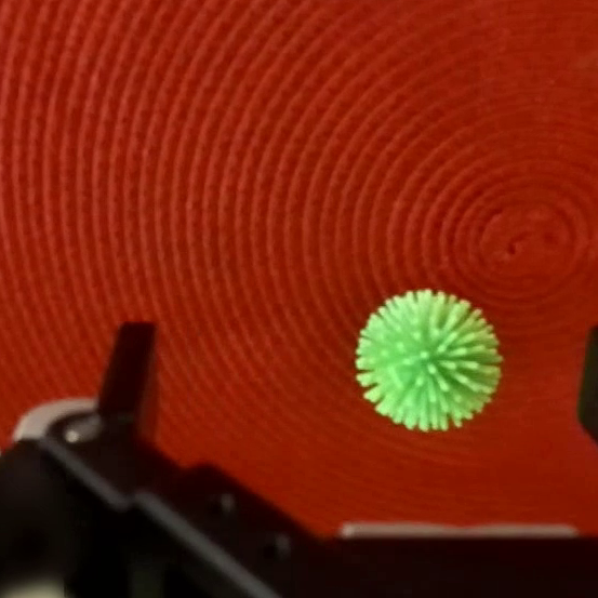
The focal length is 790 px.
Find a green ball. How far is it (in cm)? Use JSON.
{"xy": [425, 345], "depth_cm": 20.8}
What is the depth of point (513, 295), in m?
0.235
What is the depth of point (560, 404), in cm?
24.9
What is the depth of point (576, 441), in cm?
25.4
